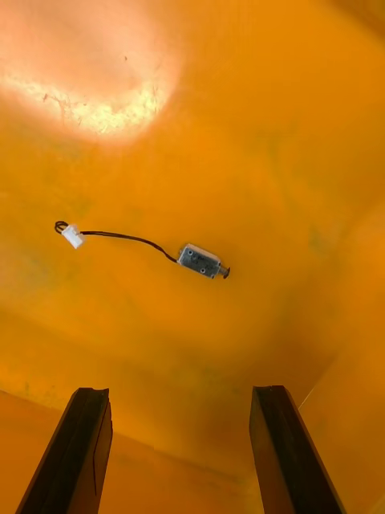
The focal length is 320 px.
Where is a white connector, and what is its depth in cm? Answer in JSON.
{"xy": [72, 234], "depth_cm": 16.7}
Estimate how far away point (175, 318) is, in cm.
18.3
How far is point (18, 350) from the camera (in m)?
0.185
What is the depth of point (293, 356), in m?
0.192
